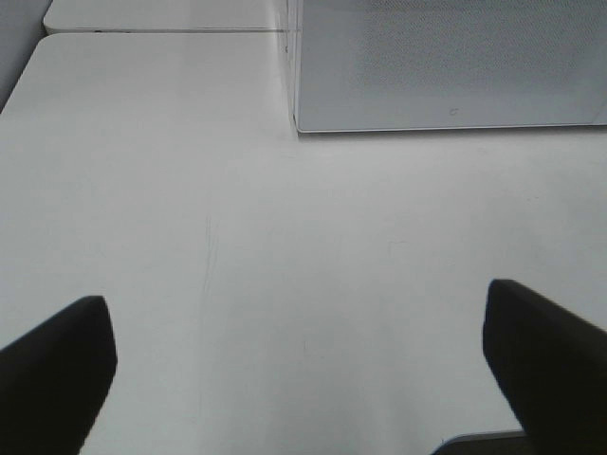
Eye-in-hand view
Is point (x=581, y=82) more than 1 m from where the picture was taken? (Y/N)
N.
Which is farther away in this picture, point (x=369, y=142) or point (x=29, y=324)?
That's point (x=369, y=142).
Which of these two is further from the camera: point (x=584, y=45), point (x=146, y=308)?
I'd go with point (x=584, y=45).
